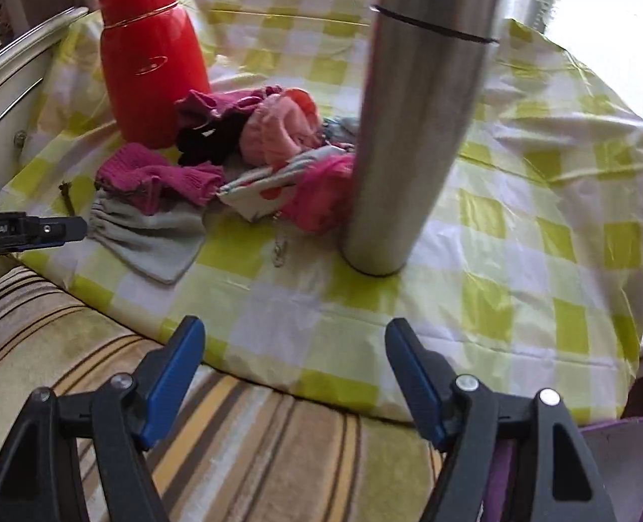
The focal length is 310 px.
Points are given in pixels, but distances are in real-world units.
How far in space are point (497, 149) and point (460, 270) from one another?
24.0 centimetres

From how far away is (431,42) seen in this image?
102 mm

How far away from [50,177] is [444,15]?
0.45 m

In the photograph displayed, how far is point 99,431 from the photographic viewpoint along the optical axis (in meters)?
0.05

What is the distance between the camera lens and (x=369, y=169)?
0.18 meters

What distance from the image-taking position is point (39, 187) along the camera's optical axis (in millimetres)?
271

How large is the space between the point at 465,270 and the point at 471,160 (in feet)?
0.59

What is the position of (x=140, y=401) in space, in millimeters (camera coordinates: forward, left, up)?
(65, 46, -38)

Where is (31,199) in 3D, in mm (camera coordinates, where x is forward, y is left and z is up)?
(262, 373, 73)

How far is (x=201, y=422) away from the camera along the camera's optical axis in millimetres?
161

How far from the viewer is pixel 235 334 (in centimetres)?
22.3

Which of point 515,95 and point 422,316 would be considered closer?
point 422,316

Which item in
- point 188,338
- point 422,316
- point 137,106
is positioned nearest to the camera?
point 188,338

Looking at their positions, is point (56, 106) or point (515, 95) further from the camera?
point (515, 95)

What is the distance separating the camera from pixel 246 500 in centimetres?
12.2

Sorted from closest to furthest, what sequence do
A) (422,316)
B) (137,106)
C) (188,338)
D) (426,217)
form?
(188,338)
(426,217)
(422,316)
(137,106)

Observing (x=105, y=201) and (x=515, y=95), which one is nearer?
(x=105, y=201)

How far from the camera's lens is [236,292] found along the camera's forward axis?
24.2cm

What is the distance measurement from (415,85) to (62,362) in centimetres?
27.6

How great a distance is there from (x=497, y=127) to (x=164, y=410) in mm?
516

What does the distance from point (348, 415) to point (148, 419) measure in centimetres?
16.8

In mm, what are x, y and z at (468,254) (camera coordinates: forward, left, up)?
(279, -144, 4)

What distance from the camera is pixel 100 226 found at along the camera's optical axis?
258 millimetres
